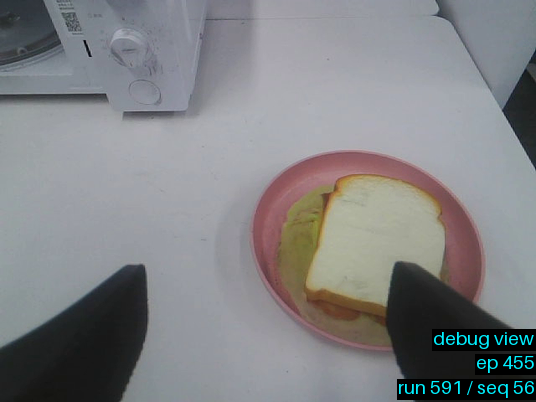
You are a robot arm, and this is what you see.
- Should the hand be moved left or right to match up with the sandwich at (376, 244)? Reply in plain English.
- Right, judging by the image.
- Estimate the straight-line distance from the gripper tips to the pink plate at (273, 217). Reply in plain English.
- Estimated at 30 cm.
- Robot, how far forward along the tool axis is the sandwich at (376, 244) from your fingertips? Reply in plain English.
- Approx. 21 cm.
